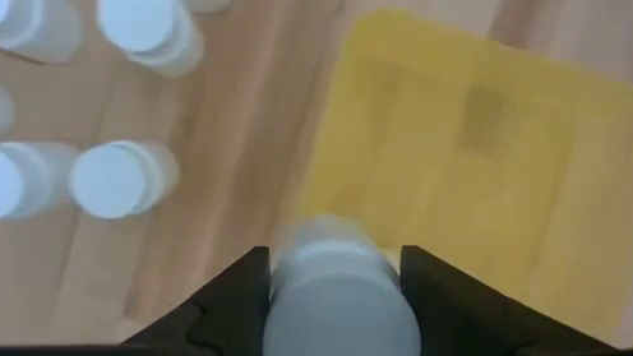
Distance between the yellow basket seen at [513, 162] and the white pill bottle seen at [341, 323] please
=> 24.4 cm
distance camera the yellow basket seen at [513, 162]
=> 28.9 cm
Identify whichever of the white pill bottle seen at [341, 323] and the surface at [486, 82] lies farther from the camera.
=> The surface at [486, 82]
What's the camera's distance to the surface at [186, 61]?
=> 23.4 cm
